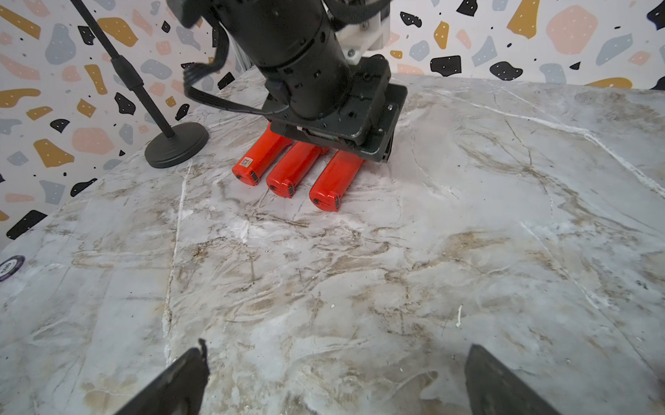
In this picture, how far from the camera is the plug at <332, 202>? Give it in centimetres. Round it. Its depth is about 31 cm.
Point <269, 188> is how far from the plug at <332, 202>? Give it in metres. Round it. Best guess: 0.10 m.
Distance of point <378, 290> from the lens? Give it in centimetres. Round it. Roughly 25 cm from the viewpoint.
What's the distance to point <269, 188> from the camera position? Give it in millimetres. 353 mm or so.
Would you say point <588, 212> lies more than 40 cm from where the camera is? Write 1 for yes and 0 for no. 0
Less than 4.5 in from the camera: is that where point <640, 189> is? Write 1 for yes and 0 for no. 0
